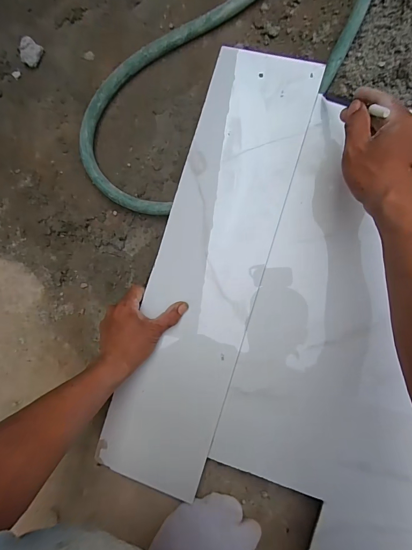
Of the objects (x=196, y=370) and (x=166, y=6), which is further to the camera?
(x=166, y=6)

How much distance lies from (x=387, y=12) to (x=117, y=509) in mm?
828

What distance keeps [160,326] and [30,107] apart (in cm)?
42.5

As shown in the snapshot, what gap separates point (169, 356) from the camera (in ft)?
1.439

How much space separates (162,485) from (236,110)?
0.513 meters

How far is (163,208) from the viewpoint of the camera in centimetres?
45.9

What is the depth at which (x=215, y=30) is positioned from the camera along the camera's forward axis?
1.640 feet

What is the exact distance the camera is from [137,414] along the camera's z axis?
0.440 m

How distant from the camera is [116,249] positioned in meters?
0.483

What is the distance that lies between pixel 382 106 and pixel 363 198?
3.54 inches

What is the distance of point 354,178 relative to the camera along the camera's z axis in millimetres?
307

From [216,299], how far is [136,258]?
0.144 m

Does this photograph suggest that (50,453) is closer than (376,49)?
Yes

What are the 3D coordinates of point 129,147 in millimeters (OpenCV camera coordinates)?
(-118, -195, 491)

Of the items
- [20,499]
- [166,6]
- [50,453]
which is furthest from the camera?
[166,6]

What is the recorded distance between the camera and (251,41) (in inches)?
19.44

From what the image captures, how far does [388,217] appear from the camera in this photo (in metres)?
0.282

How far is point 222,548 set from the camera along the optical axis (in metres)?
0.412

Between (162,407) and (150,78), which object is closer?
(162,407)

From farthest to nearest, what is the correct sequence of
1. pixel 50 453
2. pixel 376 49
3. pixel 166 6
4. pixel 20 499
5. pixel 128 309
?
pixel 166 6 > pixel 376 49 > pixel 128 309 > pixel 50 453 > pixel 20 499

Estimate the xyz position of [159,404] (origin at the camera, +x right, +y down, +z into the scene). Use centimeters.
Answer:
(-6.4, 17.7, 44.0)

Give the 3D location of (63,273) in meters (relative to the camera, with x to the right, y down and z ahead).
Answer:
(-0.219, -0.002, 0.491)

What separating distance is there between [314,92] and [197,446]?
19.27 inches
